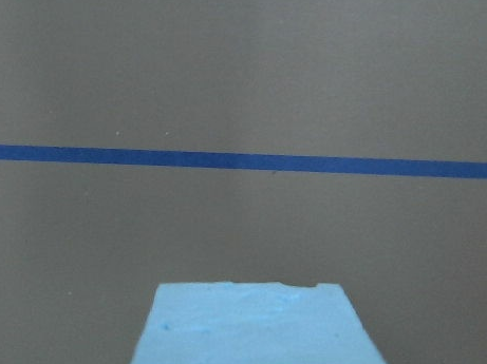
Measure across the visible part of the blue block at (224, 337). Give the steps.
Actual size ≈ 6.0 cm
Endpoints: (142, 337), (368, 337)
Size in the image = 368 - 142 = 226 px
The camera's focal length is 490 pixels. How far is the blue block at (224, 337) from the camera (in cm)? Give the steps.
Depth = focal length * actual size / size in the image = 490 * 6.0 / 226 = 13.0 cm
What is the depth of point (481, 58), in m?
0.292
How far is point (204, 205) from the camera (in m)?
0.310
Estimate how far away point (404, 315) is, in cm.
30.2
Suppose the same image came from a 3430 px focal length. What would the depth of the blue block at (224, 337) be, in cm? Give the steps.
Depth = focal length * actual size / size in the image = 3430 * 6.0 / 226 = 91.1 cm
